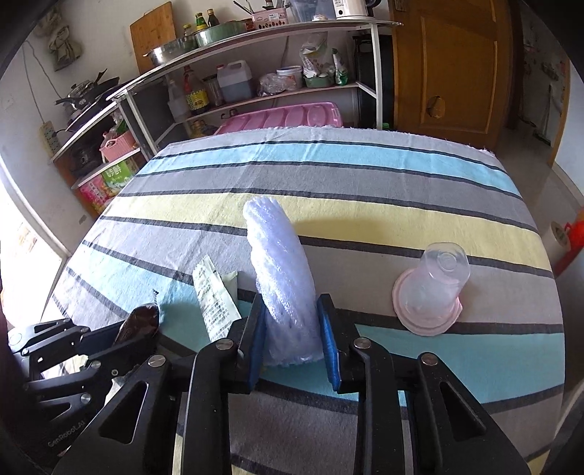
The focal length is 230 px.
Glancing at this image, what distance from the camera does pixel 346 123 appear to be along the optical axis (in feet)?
3.626

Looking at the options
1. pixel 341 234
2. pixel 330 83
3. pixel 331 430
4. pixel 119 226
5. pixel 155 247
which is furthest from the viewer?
pixel 330 83

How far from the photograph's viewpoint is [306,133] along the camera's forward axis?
272 mm

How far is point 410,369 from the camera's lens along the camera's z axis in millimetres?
67

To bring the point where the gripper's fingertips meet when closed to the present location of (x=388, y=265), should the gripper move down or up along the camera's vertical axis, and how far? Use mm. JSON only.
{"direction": "up", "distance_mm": 23}

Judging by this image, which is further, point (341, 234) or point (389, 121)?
point (389, 121)

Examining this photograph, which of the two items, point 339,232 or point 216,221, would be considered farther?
point 216,221

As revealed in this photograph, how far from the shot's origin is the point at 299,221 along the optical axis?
0.176 m

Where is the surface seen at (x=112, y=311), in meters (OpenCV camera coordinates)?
(-0.164, 0.061, 0.152)

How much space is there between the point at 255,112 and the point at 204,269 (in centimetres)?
105.2

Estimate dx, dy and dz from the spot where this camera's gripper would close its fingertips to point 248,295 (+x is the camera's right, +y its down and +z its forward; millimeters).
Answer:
(-29, -4, 15)

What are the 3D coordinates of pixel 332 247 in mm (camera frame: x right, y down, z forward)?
(29, 1, 156)

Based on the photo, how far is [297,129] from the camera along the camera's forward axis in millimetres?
284

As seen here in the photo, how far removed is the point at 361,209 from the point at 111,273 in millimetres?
254

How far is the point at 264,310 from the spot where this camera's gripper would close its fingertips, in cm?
2.6

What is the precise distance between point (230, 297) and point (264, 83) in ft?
3.618

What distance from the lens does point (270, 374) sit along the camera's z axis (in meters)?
0.110

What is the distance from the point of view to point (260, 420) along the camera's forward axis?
9.3cm

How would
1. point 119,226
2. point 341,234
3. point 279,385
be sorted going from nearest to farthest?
point 279,385, point 341,234, point 119,226

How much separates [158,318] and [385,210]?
0.627 feet

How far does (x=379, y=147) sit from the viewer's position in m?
0.227

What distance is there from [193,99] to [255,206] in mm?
1108

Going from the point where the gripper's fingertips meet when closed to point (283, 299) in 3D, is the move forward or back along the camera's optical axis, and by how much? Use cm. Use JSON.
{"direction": "back", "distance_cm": 2.0}

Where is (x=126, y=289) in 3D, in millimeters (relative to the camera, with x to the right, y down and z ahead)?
(-152, 41, 164)

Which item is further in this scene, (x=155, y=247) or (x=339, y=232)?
(x=155, y=247)

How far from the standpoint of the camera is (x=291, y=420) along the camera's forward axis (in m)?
0.091

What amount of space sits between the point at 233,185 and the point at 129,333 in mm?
172
